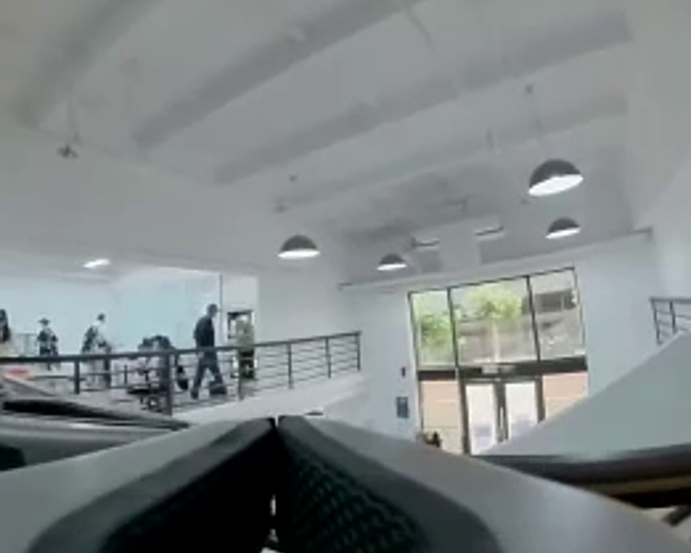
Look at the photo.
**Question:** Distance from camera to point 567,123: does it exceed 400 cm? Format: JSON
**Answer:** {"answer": true}

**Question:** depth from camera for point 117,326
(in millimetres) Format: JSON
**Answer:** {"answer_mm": 5629}

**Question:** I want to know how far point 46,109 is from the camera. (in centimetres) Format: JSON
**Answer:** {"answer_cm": 326.7}

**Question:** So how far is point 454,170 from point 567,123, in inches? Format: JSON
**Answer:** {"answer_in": 69.9}

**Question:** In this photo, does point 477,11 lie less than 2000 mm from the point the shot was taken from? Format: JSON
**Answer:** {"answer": false}

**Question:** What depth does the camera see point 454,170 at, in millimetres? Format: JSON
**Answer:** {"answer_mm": 5986}

